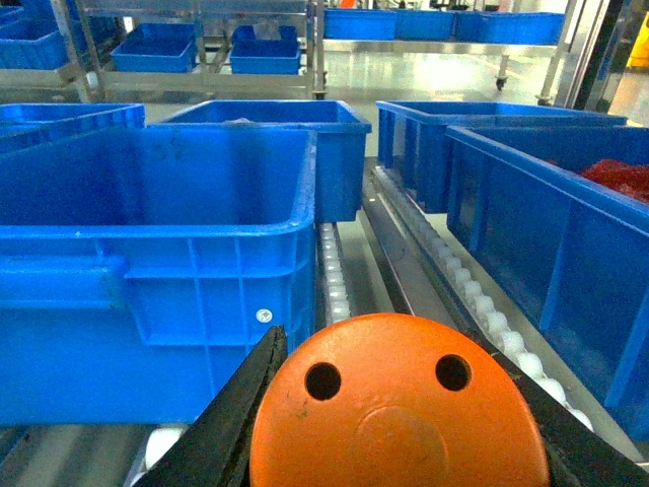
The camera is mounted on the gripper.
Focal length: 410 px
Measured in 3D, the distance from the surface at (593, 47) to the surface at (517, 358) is 32 inches.
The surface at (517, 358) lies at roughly 16 inches from the camera.
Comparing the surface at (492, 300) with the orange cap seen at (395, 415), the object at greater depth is the surface at (492, 300).
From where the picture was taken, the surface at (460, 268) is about 23 inches away.
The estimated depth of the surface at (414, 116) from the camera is 28 inches.
